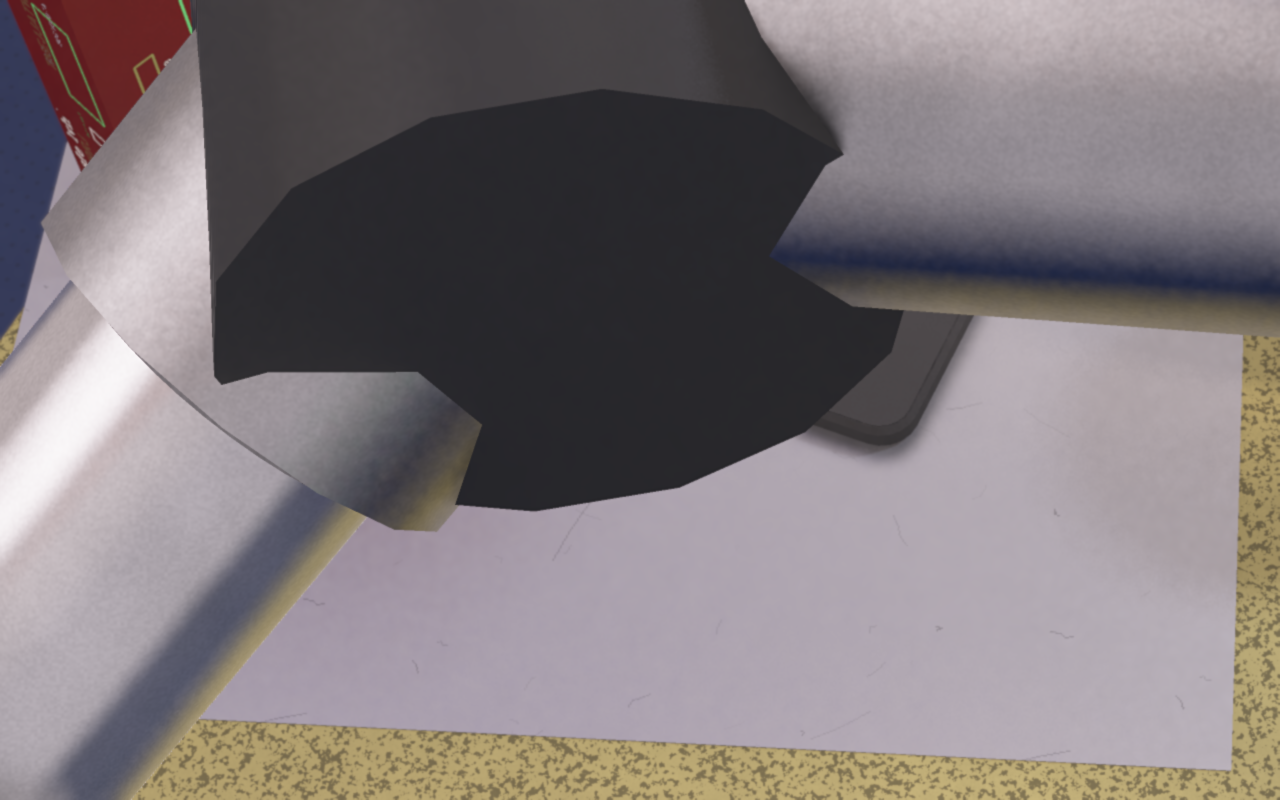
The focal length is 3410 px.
Find the distance between the spot at pixel (829,429) and the camera.
A. 92 cm B. 64 cm
A
What distance separates the spot at pixel (45,84) from the spot at pixel (1004,573)?
A. 30 cm B. 17 cm
A
Could you check if the spot at pixel (1004,573) is closer to the camera than 200 cm?
A. Yes B. No
A
The spot at pixel (26,60) closer than the spot at pixel (917,333)?
A. Yes B. No
B
the depth at the spot at pixel (72,274)?
A. 14 cm B. 7 cm C. 51 cm D. 27 cm
C
i need the depth for the spot at pixel (45,84)
A. 44 cm B. 95 cm
B
Compute the depth of the spot at pixel (1095,614) in camera coordinates.
A. 88 cm B. 389 cm C. 185 cm
A
